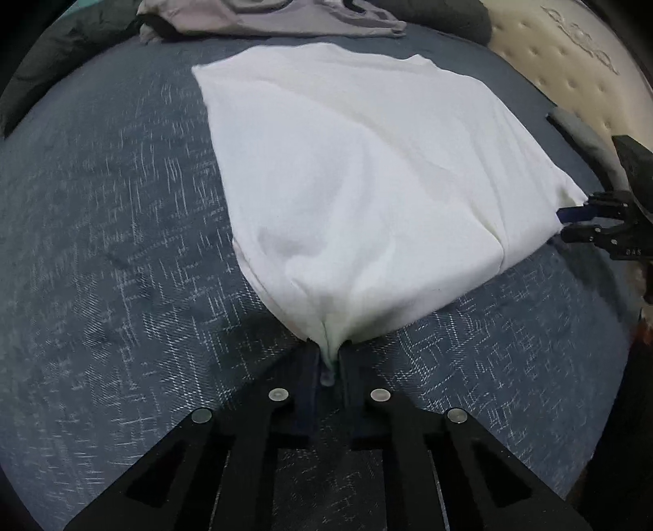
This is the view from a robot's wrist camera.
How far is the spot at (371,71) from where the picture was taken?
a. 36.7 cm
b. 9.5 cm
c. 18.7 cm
c
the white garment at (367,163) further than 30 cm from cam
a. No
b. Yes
a
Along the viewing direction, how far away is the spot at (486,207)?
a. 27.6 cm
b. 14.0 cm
b
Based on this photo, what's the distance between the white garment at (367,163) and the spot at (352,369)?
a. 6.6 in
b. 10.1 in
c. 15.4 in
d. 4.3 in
d
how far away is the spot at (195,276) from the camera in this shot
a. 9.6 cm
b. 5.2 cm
a
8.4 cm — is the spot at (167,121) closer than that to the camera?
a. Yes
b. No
b
